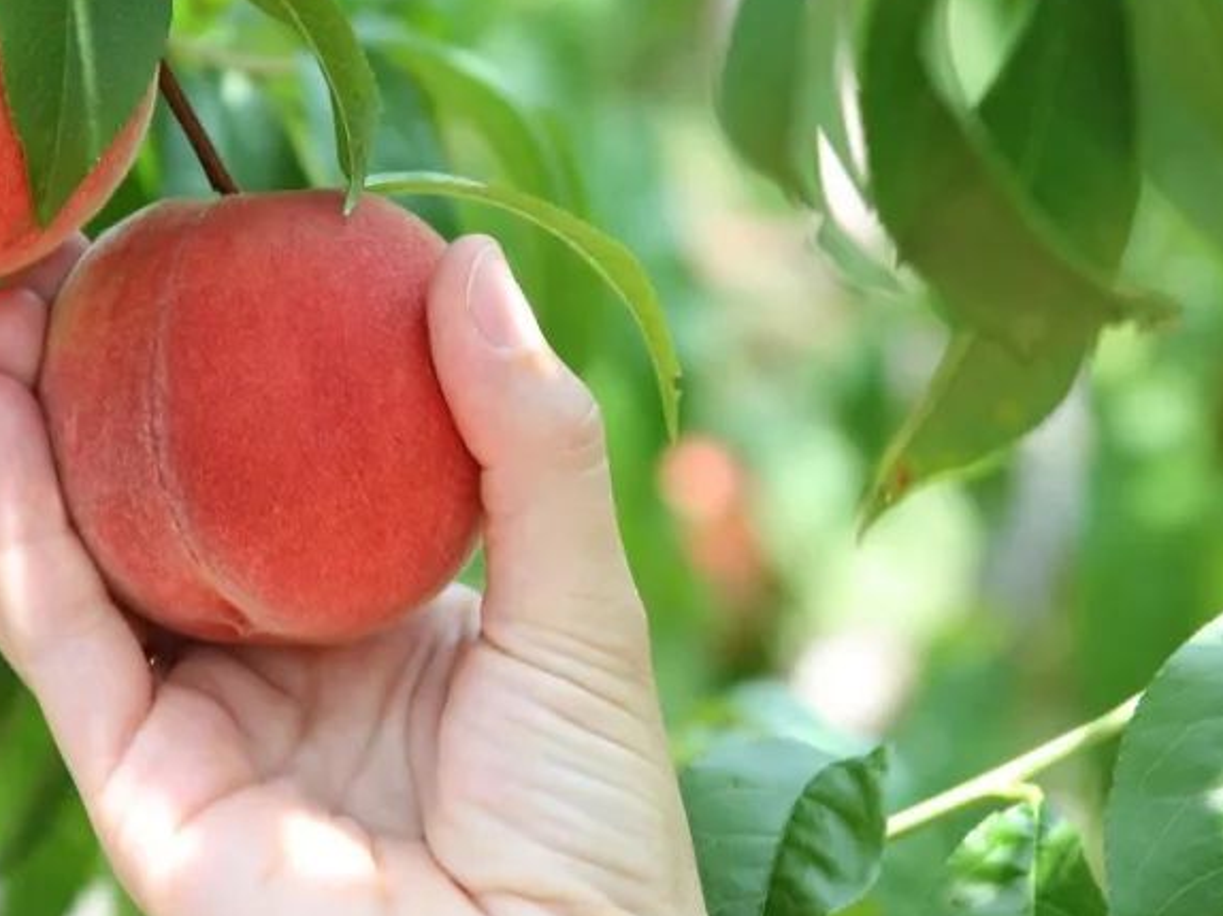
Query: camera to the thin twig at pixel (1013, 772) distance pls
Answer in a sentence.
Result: The distance between the lens and the thin twig at pixel (1013, 772) is 76.5 cm.
